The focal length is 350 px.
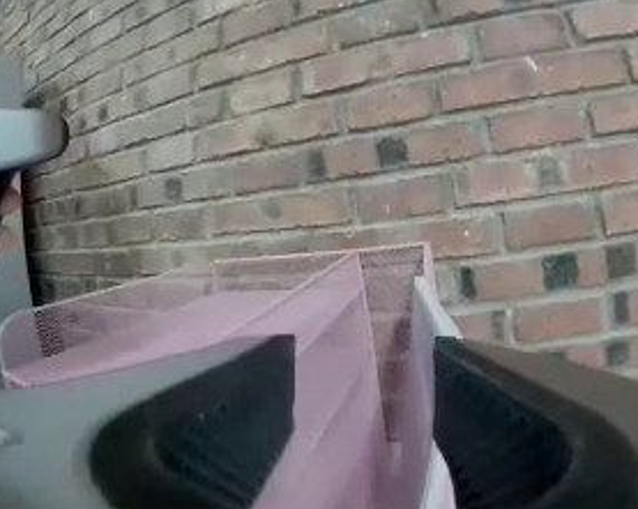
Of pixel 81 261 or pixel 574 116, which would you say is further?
pixel 81 261

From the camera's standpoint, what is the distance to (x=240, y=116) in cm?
48.4

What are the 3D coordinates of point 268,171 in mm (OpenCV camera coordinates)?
(-73, -115, 480)

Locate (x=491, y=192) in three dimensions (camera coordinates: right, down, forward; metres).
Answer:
(0.203, -0.067, 0.374)

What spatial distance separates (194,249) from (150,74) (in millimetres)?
322

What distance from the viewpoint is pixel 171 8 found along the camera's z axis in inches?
19.76

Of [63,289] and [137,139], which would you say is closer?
[137,139]

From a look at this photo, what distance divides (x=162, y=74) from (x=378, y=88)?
1.281 ft

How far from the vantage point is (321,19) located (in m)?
0.409

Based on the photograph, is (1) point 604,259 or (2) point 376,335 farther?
(2) point 376,335

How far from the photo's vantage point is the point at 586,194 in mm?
333

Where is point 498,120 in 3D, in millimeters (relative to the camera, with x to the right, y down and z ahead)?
(211, -150, 352)

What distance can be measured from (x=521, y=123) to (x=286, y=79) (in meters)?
0.317

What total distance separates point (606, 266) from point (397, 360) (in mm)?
286

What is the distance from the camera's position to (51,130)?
0.461 feet

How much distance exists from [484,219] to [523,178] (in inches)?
2.67

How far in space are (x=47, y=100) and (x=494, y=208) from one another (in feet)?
3.223

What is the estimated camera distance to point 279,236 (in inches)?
19.39

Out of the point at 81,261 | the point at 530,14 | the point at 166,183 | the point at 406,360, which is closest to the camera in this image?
the point at 530,14

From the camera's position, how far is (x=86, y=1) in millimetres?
595

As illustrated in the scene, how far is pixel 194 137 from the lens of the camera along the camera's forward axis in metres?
0.520

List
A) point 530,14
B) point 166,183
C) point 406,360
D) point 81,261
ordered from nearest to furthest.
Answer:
point 530,14, point 406,360, point 166,183, point 81,261

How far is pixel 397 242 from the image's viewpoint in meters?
0.430
